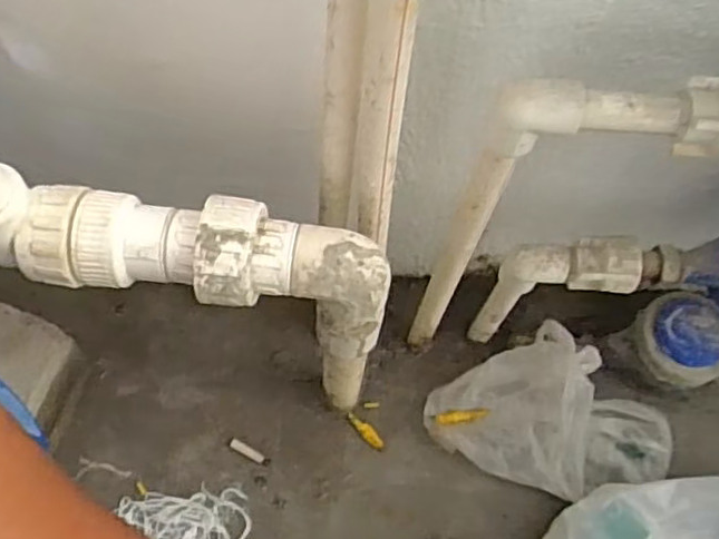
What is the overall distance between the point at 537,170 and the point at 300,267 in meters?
0.250

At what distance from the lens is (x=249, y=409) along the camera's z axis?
0.679 meters

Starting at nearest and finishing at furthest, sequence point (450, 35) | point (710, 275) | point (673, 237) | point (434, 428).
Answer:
point (450, 35) → point (710, 275) → point (673, 237) → point (434, 428)

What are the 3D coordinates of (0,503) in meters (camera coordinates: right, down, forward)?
(-0.133, 0.087, 0.273)

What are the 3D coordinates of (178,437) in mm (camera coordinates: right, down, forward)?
(-163, 152, 666)

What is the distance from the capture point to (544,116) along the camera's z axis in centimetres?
36.7

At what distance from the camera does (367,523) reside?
64.9 centimetres

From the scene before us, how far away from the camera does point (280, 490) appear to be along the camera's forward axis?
652 mm

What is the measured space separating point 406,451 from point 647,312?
26.2 cm

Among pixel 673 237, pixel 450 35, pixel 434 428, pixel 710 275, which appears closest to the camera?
pixel 450 35

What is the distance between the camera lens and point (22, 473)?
285 mm

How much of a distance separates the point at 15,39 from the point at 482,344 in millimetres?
475

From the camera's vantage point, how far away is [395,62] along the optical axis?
32.6 centimetres

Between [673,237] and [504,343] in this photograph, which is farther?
[504,343]

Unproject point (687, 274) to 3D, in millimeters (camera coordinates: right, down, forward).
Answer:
(246, 4, 550)

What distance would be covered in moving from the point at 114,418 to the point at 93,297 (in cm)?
12.1

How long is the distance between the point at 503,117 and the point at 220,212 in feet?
0.516

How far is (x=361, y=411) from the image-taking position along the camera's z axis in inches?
27.22

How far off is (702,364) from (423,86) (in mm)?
397

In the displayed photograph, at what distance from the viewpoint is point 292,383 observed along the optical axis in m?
0.692

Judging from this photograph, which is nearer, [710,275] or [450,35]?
[450,35]

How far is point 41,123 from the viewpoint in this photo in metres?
0.509

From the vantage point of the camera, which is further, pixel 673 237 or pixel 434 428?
pixel 434 428
